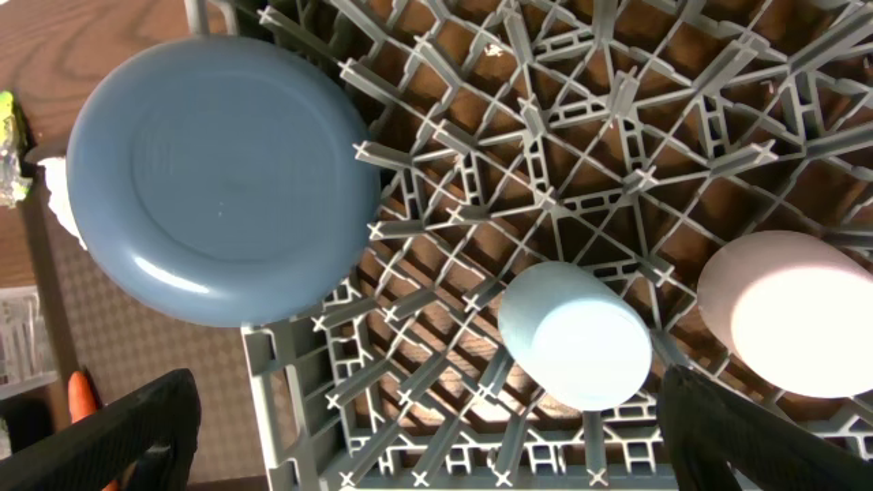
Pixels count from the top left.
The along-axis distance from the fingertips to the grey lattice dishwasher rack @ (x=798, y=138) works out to 20.1 cm.
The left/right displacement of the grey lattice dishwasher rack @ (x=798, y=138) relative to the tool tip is 22.4 cm right.
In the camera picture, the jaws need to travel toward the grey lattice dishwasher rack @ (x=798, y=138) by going up.
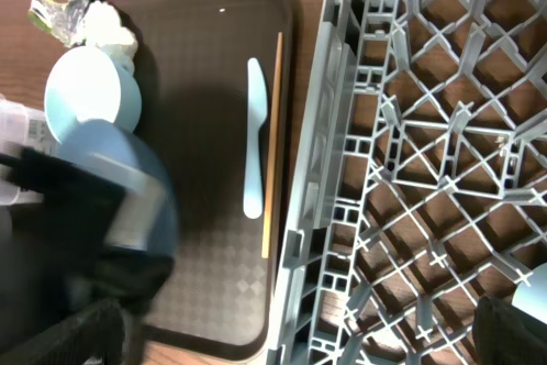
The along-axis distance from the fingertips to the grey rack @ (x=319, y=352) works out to 18.8 cm.
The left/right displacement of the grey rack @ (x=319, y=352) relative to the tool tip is 1.6 cm right.
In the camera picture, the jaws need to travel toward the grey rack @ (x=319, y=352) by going down.
